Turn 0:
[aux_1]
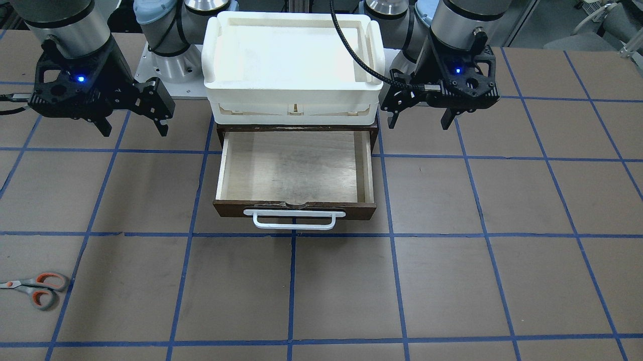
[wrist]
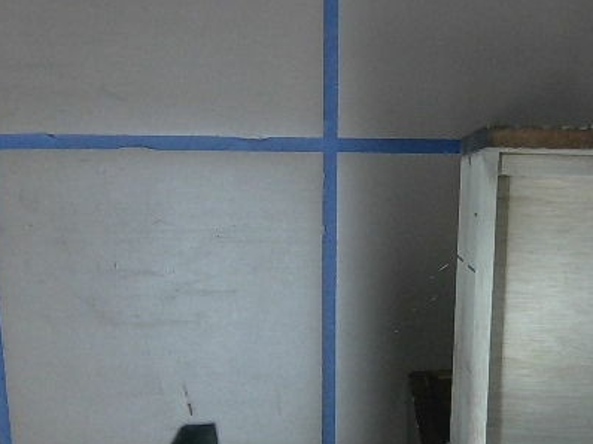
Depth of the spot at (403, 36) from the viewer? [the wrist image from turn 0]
467 mm
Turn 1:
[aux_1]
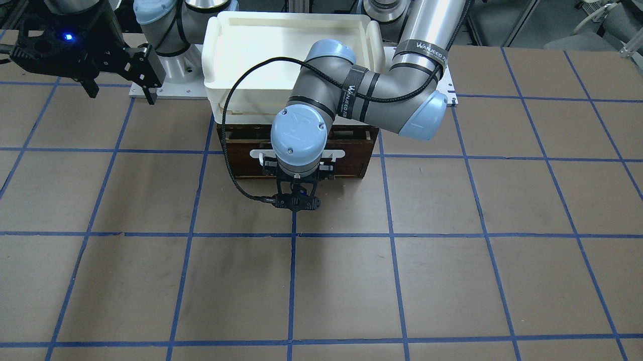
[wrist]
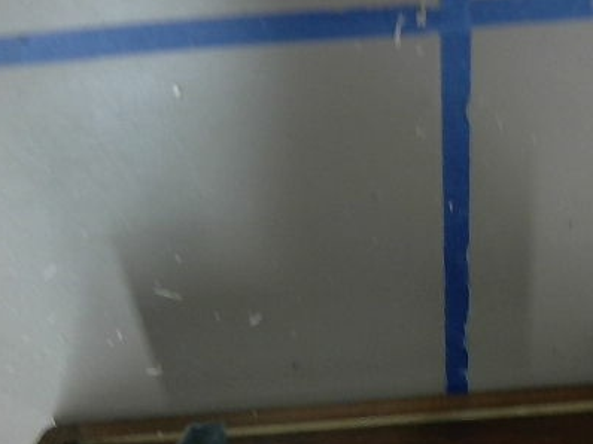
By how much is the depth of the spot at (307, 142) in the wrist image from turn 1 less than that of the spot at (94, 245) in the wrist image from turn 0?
258 mm
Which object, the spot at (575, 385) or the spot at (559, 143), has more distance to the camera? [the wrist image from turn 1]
the spot at (575, 385)
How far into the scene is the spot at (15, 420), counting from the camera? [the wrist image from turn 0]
529 mm
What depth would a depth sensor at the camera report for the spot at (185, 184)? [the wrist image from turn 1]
261 mm
